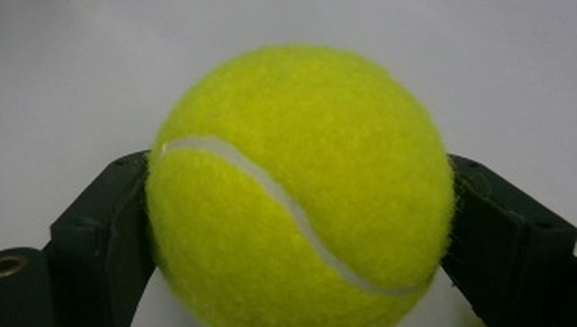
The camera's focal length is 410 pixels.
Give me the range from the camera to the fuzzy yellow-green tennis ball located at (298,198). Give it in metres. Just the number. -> 0.065
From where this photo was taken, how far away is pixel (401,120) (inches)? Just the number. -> 2.8
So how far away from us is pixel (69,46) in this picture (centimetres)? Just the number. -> 17.5
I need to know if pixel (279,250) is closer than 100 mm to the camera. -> Yes.
